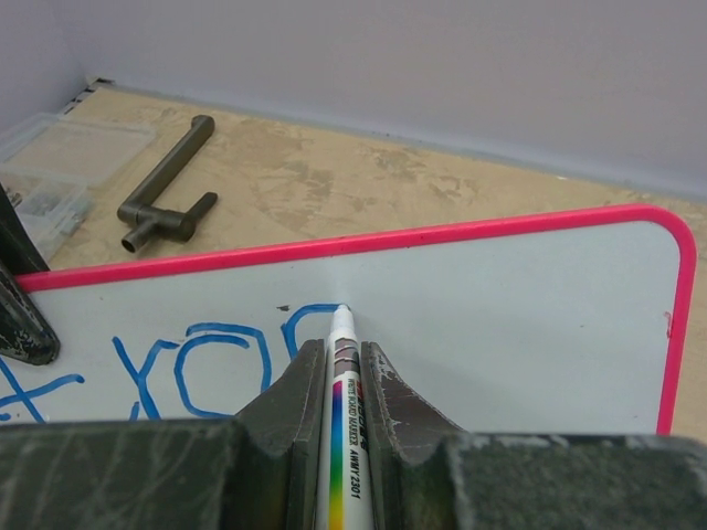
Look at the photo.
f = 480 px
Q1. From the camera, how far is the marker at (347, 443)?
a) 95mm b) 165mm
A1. a)

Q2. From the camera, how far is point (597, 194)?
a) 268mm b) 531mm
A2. b)

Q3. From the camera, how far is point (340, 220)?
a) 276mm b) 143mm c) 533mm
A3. c)

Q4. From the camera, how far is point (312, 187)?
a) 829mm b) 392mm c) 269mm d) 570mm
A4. d)

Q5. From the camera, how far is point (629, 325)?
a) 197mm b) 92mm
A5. a)

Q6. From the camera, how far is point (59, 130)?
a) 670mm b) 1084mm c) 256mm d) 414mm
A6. a)

